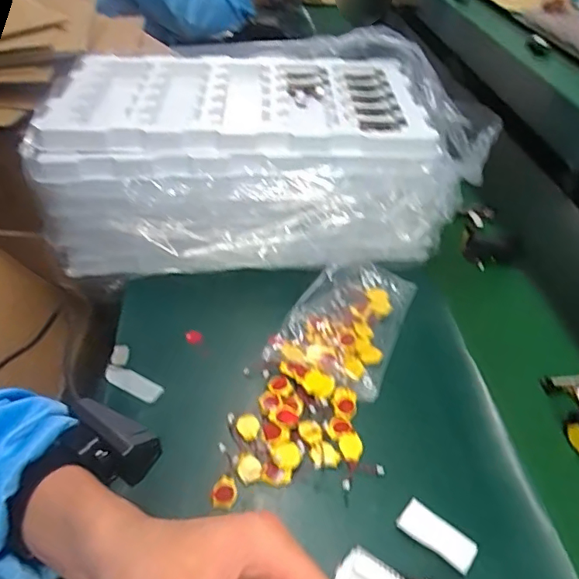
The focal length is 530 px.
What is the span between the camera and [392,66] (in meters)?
0.727

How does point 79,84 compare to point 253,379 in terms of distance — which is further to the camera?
point 79,84

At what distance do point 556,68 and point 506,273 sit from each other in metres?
0.925

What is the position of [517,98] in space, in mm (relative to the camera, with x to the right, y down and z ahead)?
(607, -510, 1411)

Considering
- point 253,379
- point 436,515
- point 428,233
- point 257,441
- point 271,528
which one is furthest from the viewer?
point 428,233

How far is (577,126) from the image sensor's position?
1198mm

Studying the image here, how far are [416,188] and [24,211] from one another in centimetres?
60.9

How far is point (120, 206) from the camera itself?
56.5 centimetres

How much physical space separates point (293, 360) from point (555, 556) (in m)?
0.263

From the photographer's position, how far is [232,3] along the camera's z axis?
4.185ft

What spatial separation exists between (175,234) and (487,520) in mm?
406

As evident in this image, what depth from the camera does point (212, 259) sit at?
2.019ft

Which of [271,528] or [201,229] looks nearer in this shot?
[271,528]

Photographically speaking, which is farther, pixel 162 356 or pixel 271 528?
pixel 162 356

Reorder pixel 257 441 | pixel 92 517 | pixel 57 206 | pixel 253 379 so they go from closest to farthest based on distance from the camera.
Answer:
pixel 92 517, pixel 257 441, pixel 253 379, pixel 57 206

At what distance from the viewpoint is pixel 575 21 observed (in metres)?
1.615

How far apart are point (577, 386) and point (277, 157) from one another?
1.257ft

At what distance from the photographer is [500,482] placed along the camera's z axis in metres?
0.427

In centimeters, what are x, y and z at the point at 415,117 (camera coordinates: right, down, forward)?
(14.6, -19.9, 61.3)

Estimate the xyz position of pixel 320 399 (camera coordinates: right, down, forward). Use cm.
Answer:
(2.8, 10.1, 48.6)

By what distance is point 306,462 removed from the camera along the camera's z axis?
446 mm

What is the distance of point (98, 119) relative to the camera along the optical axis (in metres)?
0.594

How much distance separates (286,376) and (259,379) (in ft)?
0.087
